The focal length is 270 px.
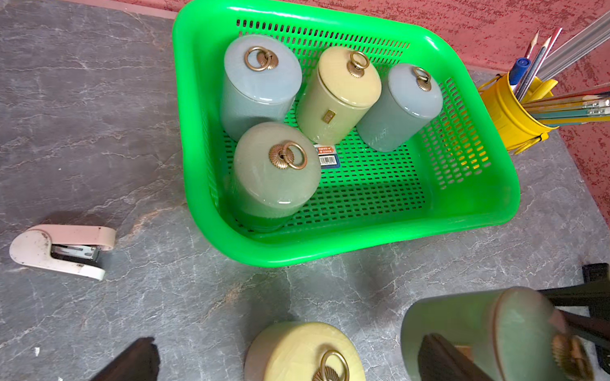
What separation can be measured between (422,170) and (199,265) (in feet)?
1.11

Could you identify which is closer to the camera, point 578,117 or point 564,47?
point 578,117

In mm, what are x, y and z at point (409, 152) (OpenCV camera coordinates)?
(159, -55, 434)

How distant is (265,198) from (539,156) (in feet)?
1.97

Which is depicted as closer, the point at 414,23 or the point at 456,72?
the point at 456,72

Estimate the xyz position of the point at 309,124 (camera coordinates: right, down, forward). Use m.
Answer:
(0.005, -0.079, 0.351)

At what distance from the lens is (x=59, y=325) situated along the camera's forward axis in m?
0.21

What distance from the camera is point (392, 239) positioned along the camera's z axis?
244mm

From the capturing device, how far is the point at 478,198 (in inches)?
14.19

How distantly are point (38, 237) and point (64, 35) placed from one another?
236mm

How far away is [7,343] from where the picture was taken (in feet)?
0.65

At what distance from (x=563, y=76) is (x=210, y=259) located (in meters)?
0.85

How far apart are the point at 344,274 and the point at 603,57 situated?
2.396 feet

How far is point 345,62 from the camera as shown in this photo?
30.9cm

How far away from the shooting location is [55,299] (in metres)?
0.22

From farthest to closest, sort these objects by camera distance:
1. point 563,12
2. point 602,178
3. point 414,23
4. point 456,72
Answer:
1. point 602,178
2. point 563,12
3. point 414,23
4. point 456,72

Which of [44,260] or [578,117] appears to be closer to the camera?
[44,260]

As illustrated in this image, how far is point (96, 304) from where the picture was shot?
0.745 feet

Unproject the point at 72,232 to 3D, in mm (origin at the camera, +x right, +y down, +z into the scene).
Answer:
(-197, 33, 219)

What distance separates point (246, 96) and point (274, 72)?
3.5 centimetres

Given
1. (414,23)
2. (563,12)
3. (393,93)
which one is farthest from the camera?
(563,12)

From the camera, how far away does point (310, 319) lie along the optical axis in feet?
0.96

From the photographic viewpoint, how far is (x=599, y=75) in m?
0.62
